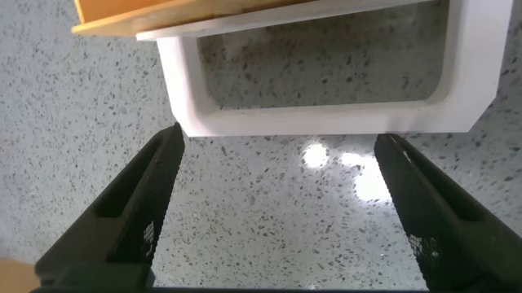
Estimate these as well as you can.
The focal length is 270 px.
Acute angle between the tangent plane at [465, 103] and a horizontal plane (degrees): 13
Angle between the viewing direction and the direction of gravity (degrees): 26
